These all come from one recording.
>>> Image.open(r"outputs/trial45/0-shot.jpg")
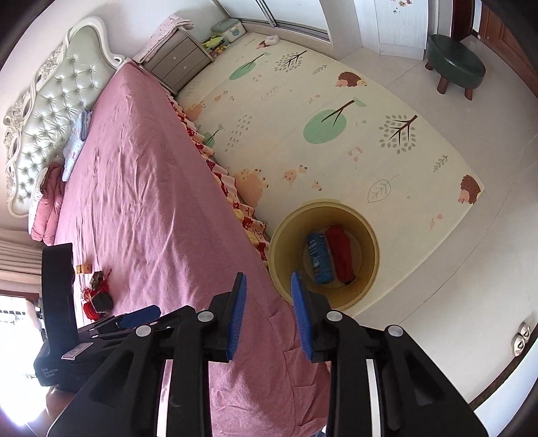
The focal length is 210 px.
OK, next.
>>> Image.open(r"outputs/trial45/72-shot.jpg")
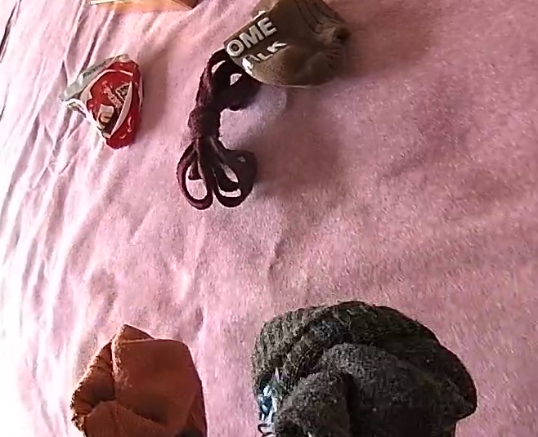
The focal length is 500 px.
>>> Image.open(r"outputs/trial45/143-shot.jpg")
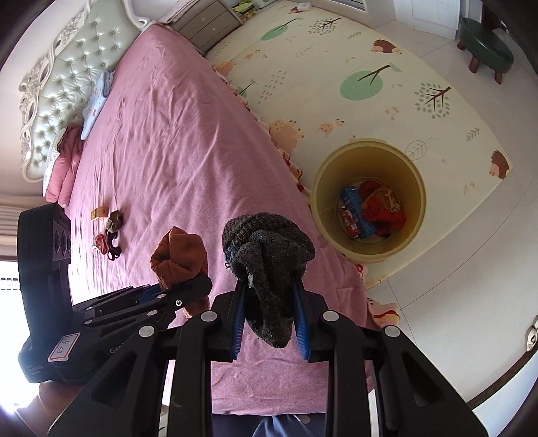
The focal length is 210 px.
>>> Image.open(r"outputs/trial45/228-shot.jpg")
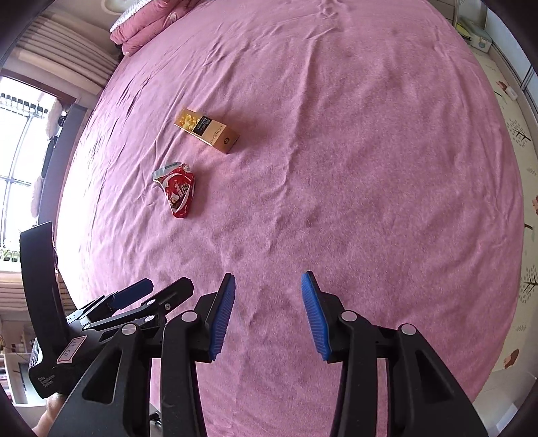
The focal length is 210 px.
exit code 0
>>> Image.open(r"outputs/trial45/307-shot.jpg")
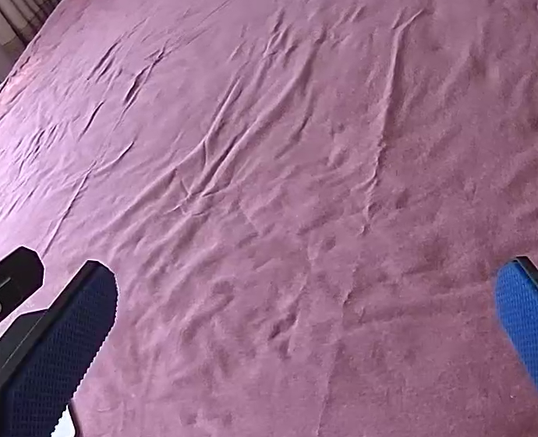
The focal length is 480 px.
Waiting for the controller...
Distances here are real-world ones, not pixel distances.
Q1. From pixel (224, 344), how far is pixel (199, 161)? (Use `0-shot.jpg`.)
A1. It's about 657 millimeters.

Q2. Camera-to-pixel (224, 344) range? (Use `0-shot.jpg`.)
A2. Roughly 67 millimeters from the viewpoint.

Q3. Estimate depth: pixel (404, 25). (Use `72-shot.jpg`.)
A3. That's 250 millimeters.

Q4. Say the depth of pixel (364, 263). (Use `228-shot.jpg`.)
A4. About 199 millimeters.

